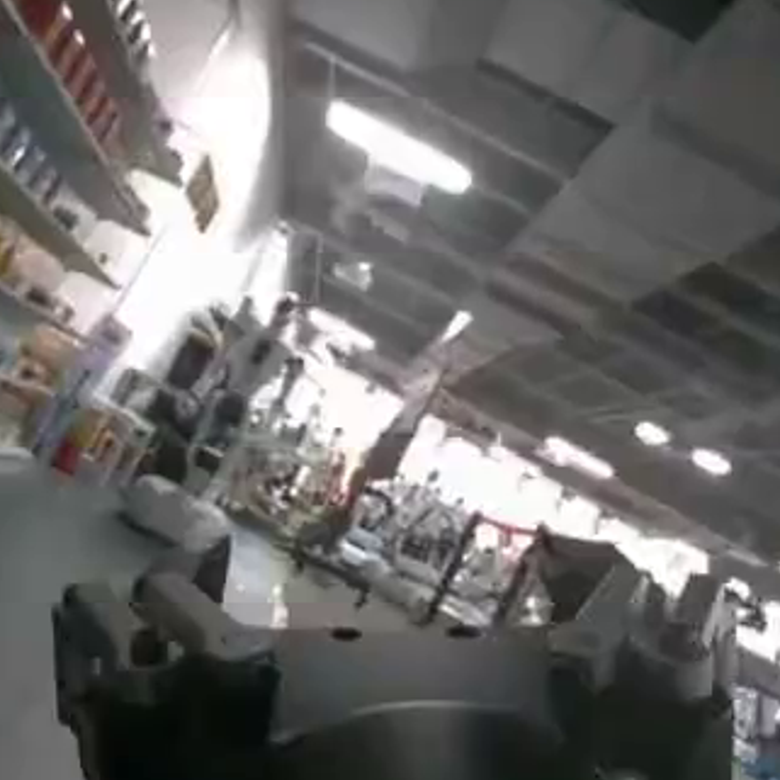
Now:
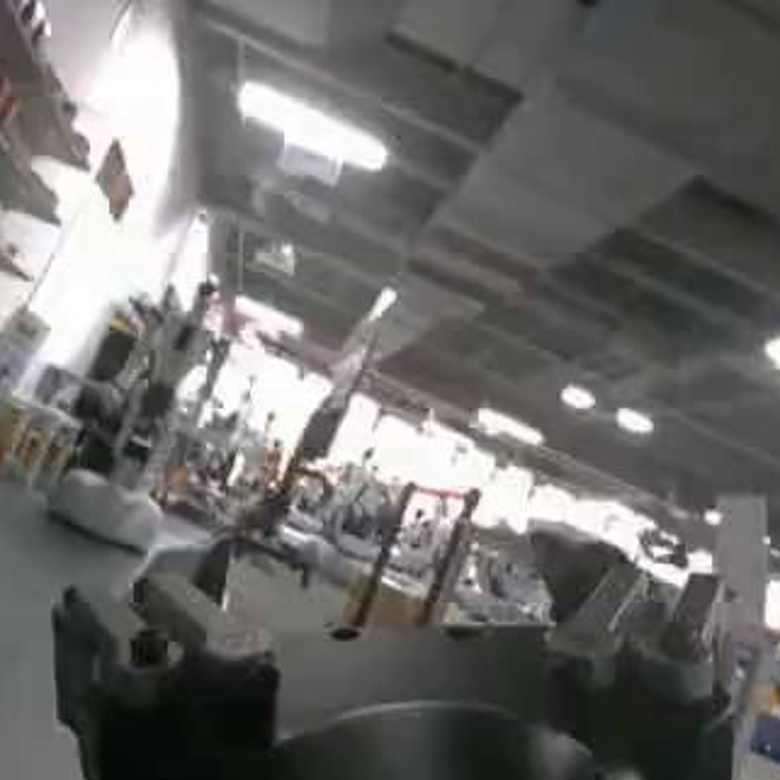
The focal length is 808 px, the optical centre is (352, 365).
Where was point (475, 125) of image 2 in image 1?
[563, 154]
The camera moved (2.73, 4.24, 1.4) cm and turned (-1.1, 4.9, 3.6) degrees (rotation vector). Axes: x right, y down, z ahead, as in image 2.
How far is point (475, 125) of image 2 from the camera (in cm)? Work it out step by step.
In image 1: (563, 154)
Lens distortion: small
With the camera's turn undone = (563, 154) rotated by (1.1, -4.9, -3.6) degrees = (478, 131)
Disparity in y = 131 − 125 = 6 px, too small to triangulate
Depth by eye ≈ 627.2 cm
